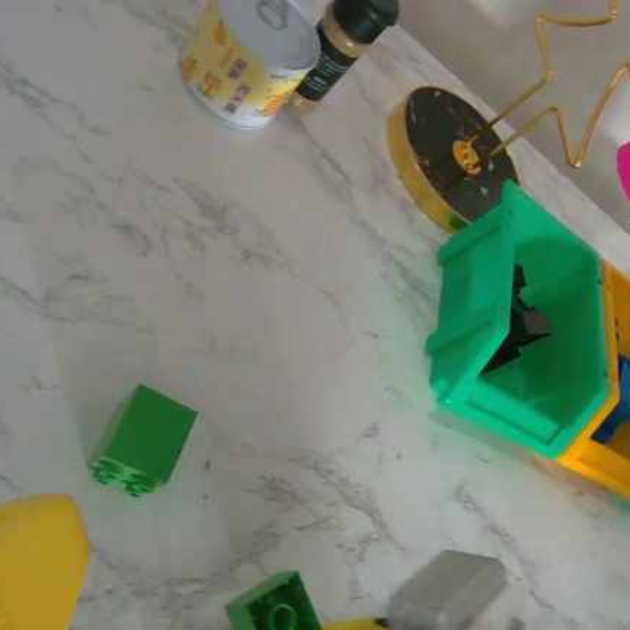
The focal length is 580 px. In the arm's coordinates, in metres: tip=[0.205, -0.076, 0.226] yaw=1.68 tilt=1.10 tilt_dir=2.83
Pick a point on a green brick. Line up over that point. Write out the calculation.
Green brick: pixel (143, 441)
Where the gripper would land: (71, 578)
Error right in the image ≈ 0.011 m
Error up in the image ≈ 0.058 m
Image right, in the arm's axes = (cos(yaw), sin(yaw)) = (cos(1.68), sin(1.68)) = (-0.109, 0.994)
Image up, in the arm's axes = (-sin(yaw), cos(yaw)) = (-0.994, -0.109)
Move = error right · image right + error up · image up = 0.011 · (-0.109, 0.994) + 0.058 · (-0.994, -0.109) = (-0.059, 0.005) m
Goal = tip + move = (0.205, -0.076) + (-0.059, 0.005) = (0.146, -0.071) m
Length of the move = √((-0.059)² + 0.005²) = 0.059 m
Lined up to begin with (within 0.02 m)? 0.059 ≥ 0.02, so no
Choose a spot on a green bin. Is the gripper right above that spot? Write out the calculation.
Green bin: pixel (505, 404)
Where the gripper would land: (71, 578)
Error right in the image ≈ 0.250 m
Error up in the image ≈ 0.125 m
Image right, in the arm's axes = (cos(yaw), sin(yaw)) = (cos(1.68), sin(1.68)) = (-0.109, 0.994)
Image up, in the arm's axes = (-sin(yaw), cos(yaw)) = (-0.994, -0.109)
Move = error right · image right + error up · image up = 0.250 · (-0.109, 0.994) + 0.125 · (-0.994, -0.109) = (-0.151, 0.235) m
Goal = tip + move = (0.205, -0.076) + (-0.151, 0.235) = (0.054, 0.159) m
Length of the move = √((-0.151)² + 0.235²) = 0.279 m
Lined up (within 0.02 m)? 0.279 ≥ 0.02, so no
